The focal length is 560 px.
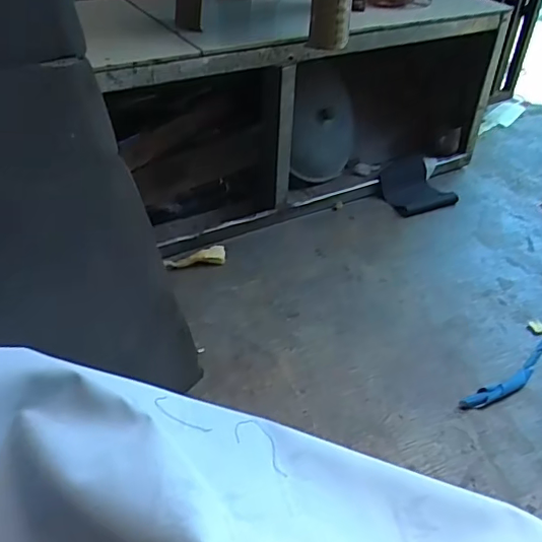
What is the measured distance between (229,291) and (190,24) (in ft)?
1.593

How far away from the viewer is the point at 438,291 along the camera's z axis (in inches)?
43.57

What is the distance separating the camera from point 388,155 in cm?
141.5

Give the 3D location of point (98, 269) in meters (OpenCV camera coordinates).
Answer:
(-0.208, -0.002, 0.684)

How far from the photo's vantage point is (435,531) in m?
0.681

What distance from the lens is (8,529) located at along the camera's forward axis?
20.00 inches

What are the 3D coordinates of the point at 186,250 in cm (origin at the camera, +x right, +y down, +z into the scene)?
(-16.8, -4.1, 112.1)

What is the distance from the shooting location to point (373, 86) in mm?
1321

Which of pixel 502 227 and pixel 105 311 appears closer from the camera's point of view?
pixel 105 311

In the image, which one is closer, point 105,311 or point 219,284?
point 105,311

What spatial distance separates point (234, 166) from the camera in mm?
1196

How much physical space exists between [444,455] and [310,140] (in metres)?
0.711

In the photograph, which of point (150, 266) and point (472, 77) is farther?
point (472, 77)

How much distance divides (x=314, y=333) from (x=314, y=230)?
0.328m

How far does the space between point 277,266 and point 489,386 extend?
18.00 inches

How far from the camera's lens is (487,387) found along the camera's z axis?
891mm

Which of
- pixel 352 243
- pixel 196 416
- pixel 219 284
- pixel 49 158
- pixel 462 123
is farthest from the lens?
pixel 462 123

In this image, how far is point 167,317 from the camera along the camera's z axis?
2.489 ft

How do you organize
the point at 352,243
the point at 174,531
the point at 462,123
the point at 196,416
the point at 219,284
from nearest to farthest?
the point at 174,531 → the point at 196,416 → the point at 219,284 → the point at 352,243 → the point at 462,123

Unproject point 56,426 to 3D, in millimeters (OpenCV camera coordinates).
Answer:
(-204, 148, 537)

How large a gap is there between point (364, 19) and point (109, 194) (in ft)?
2.336

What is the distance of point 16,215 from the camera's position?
64.0 cm

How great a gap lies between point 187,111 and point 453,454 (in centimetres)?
80.6
